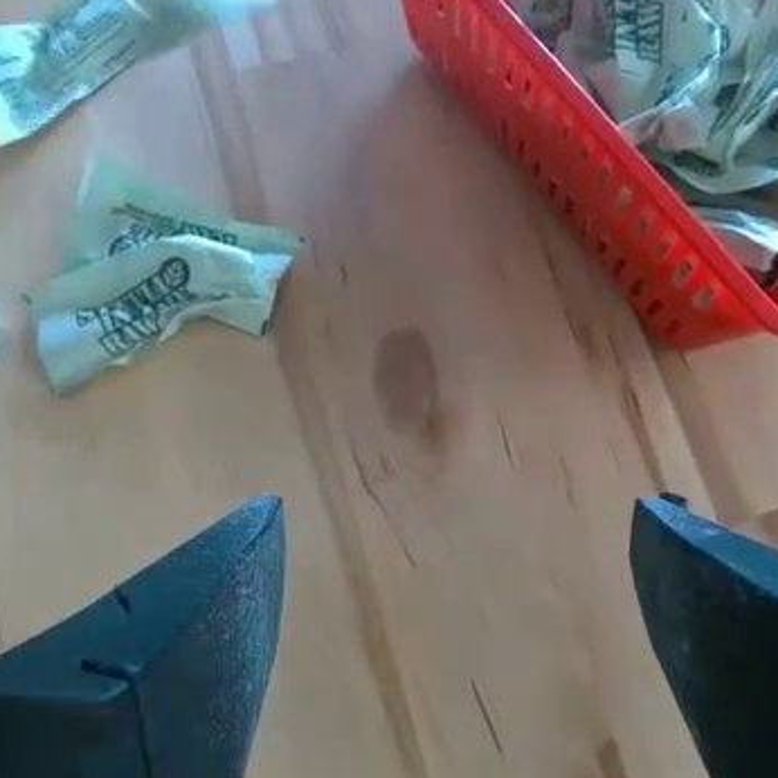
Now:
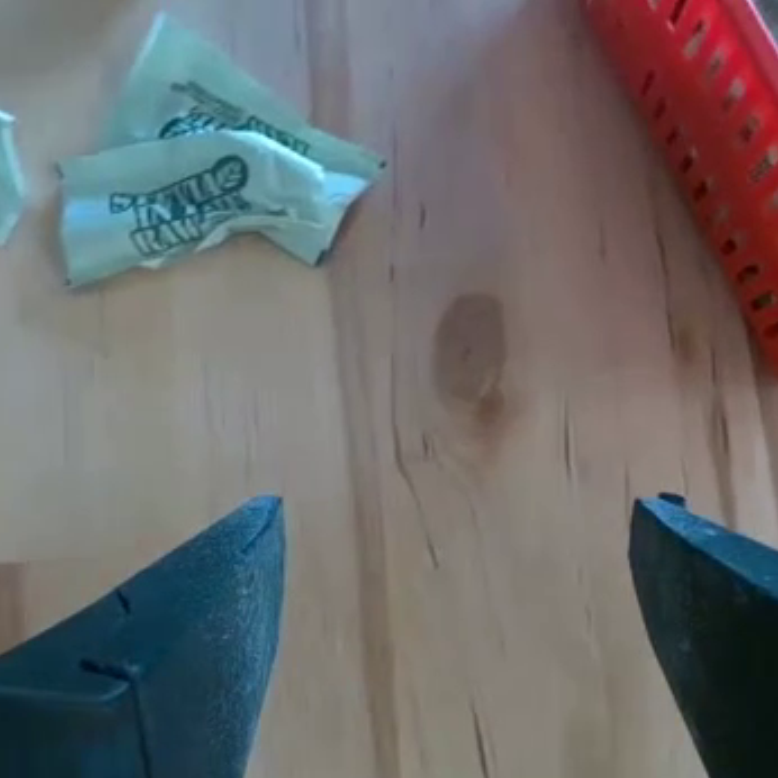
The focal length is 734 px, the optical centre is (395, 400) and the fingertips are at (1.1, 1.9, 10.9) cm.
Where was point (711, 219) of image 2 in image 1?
[583, 230]
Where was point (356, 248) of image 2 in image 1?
[293, 313]
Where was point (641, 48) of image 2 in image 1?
[491, 101]
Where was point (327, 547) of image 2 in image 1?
[317, 574]
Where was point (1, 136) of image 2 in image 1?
out of view
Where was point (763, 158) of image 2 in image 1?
[602, 170]
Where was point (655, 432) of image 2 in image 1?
[577, 414]
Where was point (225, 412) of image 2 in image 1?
[209, 475]
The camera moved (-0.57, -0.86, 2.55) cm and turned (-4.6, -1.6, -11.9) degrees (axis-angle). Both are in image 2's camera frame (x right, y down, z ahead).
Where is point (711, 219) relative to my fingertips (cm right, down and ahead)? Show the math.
Match in image 1: (583, 230)
Lens distortion: small
Corrected for the turn = (583, 230) rotated by (4.6, 1.6, 11.9) degrees = (647, 212)
Parallax in x = 647 - 711 = -64 px
Pixels from centre = 647 - 395 = 252 px
Depth = (focal length * move right - pixels from centre * move ahead) / parallax = (734 * (-0.57) - 252 * 2.55) / (-64) = (-418.38 - 642.6) / (-64) = -1060.98 / (-64) = 16.6 cm
Right of the camera = (x - centre x) * depth / focal length = (711 - 395) * 16.6 / 734 = 7.1 cm
Down from the camera = (y - centre y) * depth / focal length = (219 - 400) * 16.6 / 734 = -4.1 cm
From the fingertips = (right, down, depth) - fingertips = (7.1, -4.1, 16.6) - (1.1, 1.9, 10.9) = (6.0, -6.0, 5.7) cm
Between the fingers? no
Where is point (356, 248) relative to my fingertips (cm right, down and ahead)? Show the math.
Match in image 1: (293, 313)
Lens distortion: small
Corrected for the turn = (293, 313) rotated by (4.6, 1.6, 11.9) degrees = (339, 236)
Parallax in x = 339 - 356 = -17 px
Pixels from centre = 339 - 395 = -56 px
Depth = (focal length * move right - pixels from centre * move ahead) / parallax = (734 * (-0.57) - (-56) * 2.55) / (-17) = (-418.38 - (-142.8)) / (-17) = -275.58 / (-17) = 16.2 cm
Right of the camera = (x - centre x) * depth / focal length = (356 - 395) * 16.2 / 734 = -0.9 cm
Down from the camera = (y - centre y) * depth / focal length = (248 - 400) * 16.2 / 734 = -3.4 cm
From the fingertips = (right, down, depth) - fingertips = (-0.9, -3.4, 16.2) - (1.1, 1.9, 10.9) = (-2.0, -5.3, 5.3) cm
Between the fingers? no
